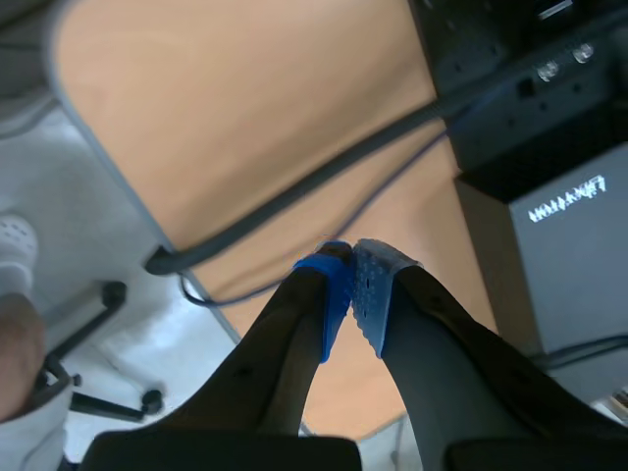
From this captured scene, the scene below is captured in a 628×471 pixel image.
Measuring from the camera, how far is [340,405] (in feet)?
1.34

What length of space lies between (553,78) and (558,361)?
0.758 ft

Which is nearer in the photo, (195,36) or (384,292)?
(384,292)

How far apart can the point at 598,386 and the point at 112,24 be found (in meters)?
0.49

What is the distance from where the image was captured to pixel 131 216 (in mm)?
1021

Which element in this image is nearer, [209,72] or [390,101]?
[209,72]

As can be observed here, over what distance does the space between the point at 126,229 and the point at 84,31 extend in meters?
0.89

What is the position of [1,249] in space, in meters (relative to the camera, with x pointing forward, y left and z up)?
(0.922, 0.763, -0.017)

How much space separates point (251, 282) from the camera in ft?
1.09

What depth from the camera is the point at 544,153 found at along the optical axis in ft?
0.96

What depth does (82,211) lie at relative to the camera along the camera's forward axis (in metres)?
1.00

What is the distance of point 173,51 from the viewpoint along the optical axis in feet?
0.83

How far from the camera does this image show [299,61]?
271mm

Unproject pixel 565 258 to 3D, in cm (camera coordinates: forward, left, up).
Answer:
(28.7, -18.6, -1.2)

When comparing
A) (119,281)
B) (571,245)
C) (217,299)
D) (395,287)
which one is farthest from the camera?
(119,281)

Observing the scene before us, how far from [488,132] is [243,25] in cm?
20.3

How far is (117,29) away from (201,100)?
0.06 m

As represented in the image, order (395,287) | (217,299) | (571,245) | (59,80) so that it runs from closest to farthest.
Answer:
1. (395,287)
2. (59,80)
3. (571,245)
4. (217,299)

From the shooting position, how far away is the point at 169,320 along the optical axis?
1.18 metres

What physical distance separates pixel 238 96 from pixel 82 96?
10.3cm

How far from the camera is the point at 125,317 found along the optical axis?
1.15 meters

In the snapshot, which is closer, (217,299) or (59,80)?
(59,80)

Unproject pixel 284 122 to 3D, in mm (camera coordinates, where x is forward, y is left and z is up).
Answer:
(285, 25, 89)
